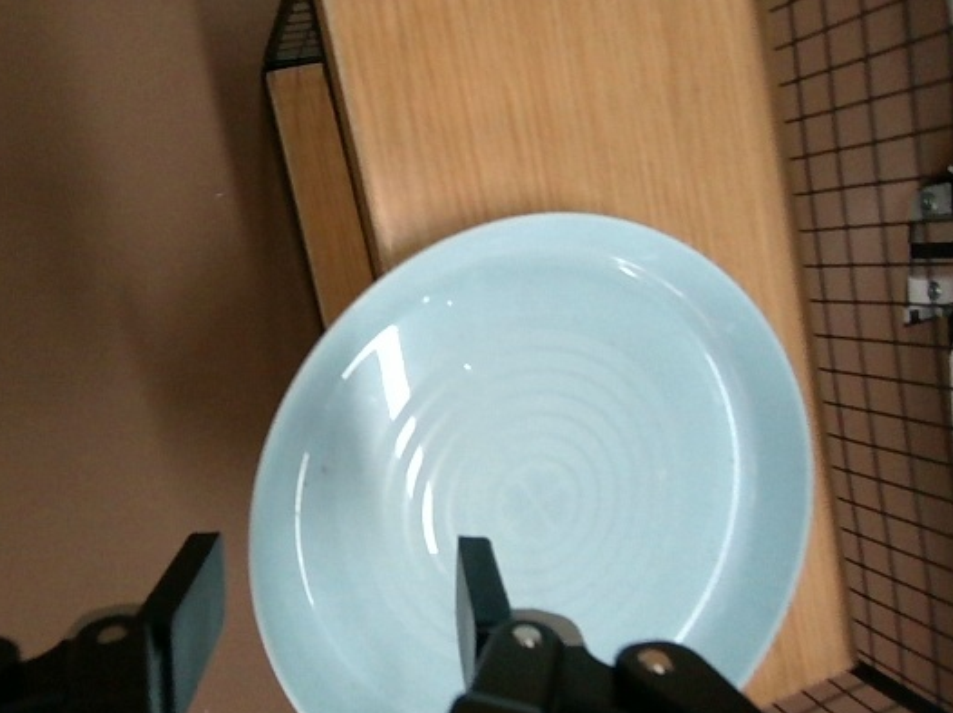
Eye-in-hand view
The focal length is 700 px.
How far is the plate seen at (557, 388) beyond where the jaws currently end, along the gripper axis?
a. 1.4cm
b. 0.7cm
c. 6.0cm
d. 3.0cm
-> c
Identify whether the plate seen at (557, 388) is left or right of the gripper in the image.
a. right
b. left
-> a
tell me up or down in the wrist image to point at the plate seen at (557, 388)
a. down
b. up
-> b
